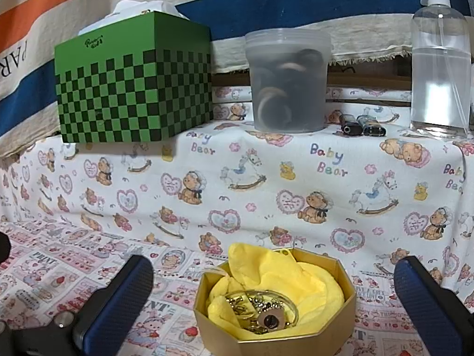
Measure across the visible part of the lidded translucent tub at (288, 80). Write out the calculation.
Real size: about 7.8 cm
Edge pixels: (250, 80), (326, 80)
Size in pixels = 326 - 250 = 76 px
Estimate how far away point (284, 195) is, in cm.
28.3
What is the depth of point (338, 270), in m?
0.227
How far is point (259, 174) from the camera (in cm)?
28.1
